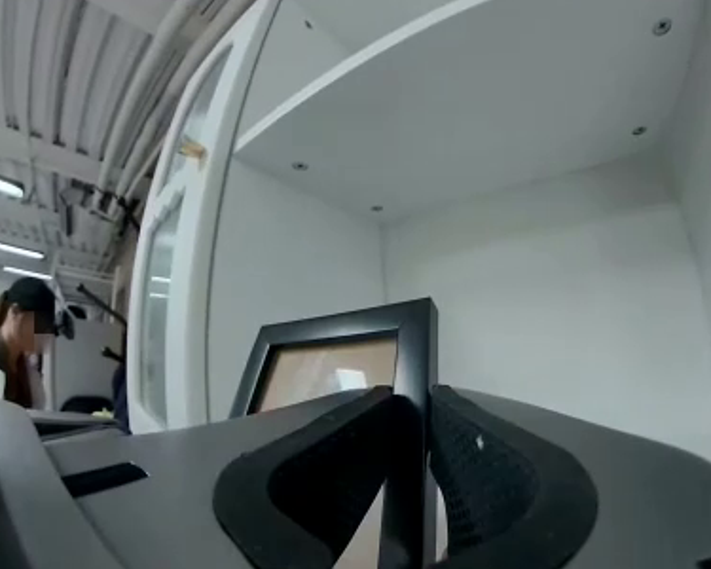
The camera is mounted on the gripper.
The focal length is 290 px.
> Locate the tan panel and estimate the distance from the camera (inches).
(332,361), 5.8 inches
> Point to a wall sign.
The camera can't see the wall sign from here.
